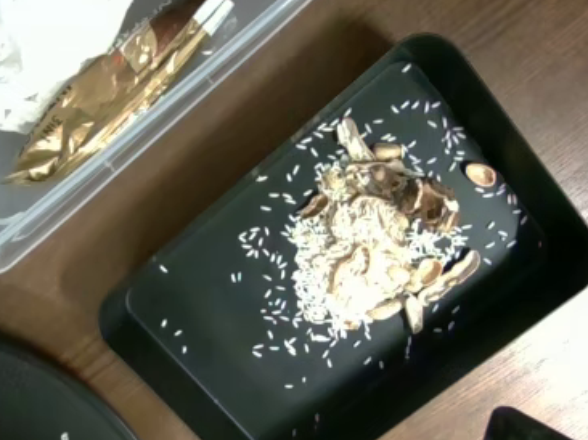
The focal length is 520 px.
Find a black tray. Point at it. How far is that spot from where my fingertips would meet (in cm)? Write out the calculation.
Where the fingertips would meet: pixel (230, 432), depth ≈ 9.5 cm
Black tray: pixel (285, 411), depth ≈ 38.2 cm
Forward = object depth - fingertip depth = 38.2 - 9.5 = 28.7 cm
Right of the fingertips ≈ 3.9 cm
Down from the fingertips ≈ 9.1 cm
Distance = √(forward² + right² + down²) = √(28.7² + 3.9² + 9.1²) = 30.4 cm
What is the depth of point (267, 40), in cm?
33.1
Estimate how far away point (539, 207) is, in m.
0.333
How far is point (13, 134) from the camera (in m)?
0.344
